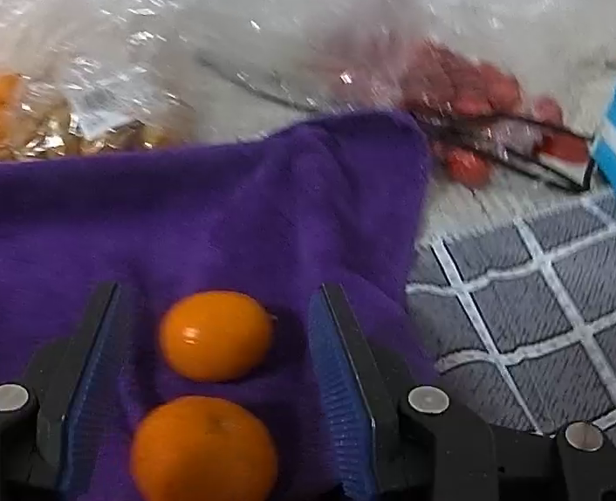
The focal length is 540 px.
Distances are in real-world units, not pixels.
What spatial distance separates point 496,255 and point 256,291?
107 mm

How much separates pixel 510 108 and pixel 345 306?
225 mm

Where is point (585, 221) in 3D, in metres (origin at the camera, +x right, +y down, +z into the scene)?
(0.132, -0.009, 0.230)

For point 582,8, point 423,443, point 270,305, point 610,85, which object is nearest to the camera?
point 423,443

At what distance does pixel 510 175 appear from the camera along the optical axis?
0.270 meters

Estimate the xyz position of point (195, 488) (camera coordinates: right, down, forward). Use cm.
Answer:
(-2.6, 6.2, 12.7)

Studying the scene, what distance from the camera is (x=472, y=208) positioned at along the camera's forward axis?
10.24 inches

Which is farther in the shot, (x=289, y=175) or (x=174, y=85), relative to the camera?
(x=174, y=85)

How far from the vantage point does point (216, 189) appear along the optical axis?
23.6 cm

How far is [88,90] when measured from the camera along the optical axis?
0.273 meters

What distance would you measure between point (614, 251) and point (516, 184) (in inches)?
2.77

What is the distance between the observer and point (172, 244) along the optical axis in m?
0.230

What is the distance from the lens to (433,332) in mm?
199

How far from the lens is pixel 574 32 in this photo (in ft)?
1.022

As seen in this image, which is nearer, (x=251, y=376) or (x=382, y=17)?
(x=251, y=376)

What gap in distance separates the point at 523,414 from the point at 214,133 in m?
0.210

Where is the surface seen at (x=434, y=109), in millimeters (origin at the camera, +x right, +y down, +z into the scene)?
(70, -74, 281)

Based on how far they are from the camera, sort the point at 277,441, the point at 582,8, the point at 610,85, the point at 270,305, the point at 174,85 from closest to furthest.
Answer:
1. the point at 277,441
2. the point at 270,305
3. the point at 174,85
4. the point at 582,8
5. the point at 610,85

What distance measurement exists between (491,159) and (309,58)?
0.109 m

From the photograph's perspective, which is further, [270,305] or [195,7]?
[195,7]

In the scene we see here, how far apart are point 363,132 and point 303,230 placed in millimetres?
72

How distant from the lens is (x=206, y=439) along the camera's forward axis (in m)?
0.134

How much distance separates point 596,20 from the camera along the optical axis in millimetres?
307
